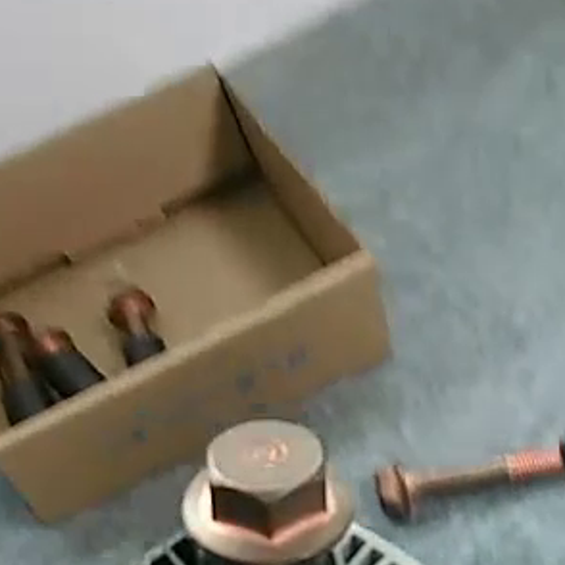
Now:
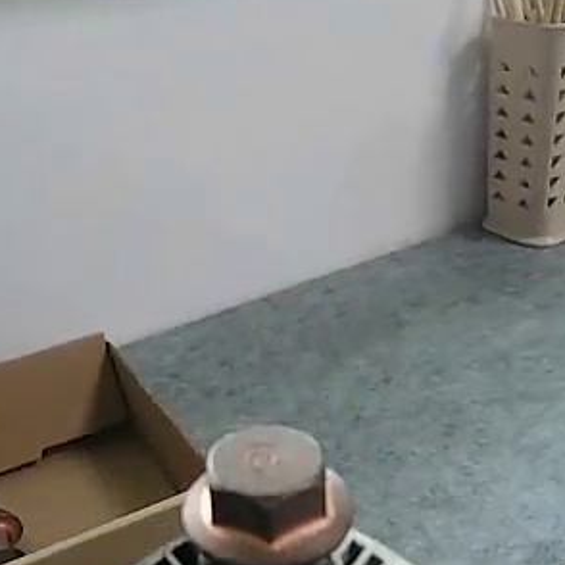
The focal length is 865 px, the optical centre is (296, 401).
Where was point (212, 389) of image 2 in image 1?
[344, 112]
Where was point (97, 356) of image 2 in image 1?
[208, 96]
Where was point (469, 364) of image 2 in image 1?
out of view
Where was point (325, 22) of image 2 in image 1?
out of view
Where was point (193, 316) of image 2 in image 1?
[316, 12]
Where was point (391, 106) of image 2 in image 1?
out of view
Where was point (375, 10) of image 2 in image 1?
out of view
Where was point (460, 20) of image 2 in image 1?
out of view
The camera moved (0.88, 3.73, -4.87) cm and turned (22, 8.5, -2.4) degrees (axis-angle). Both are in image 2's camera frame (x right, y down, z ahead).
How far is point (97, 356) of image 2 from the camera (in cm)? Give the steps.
Same point in image 1: (208, 96)
Lens distortion: small
With the camera's turn undone = (208, 96) rotated by (-22, -8.5, 2.4) degrees = (89, 431)
Parallax in y = 431 - 356 = 75 px
Pixels from centre = 431 - 401 = 30 px
Depth = (focal length * move down - pixels from centre * move ahead) / parallax = (865 * 3.73 - 30 * (-4.87)) / 75 = (3226.45 - (-146.1)) / 75 = 3372.55 / 75 = 45.0 cm
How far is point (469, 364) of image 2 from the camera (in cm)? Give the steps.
Same point in image 1: out of view, so can't triangulate
Depth by eye ≈ 53.3 cm
